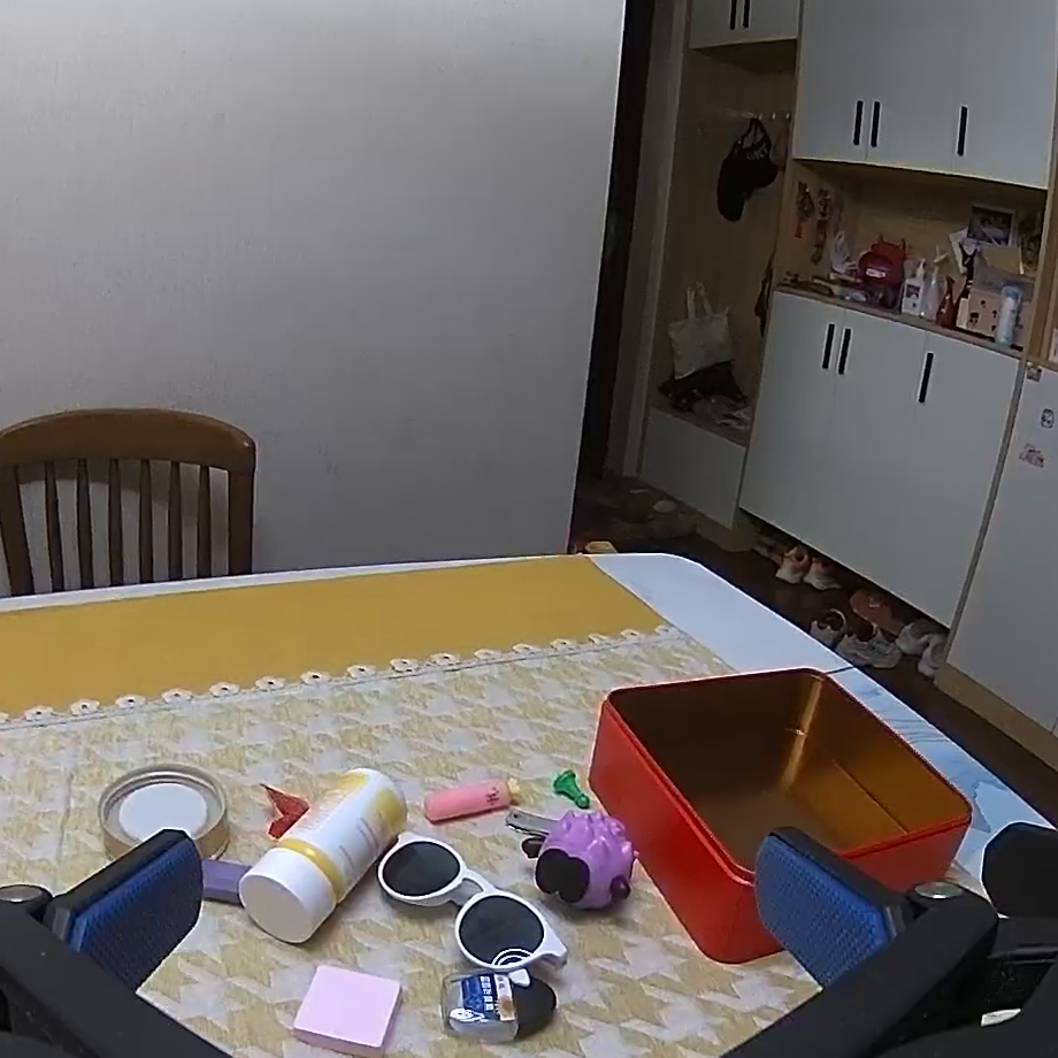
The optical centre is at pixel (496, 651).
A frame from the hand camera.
What is the position of the purple toy expressed in the camera frame? Axes: x forward, y left, z up. Answer in m.
Answer: [0.437, -0.056, -0.119]
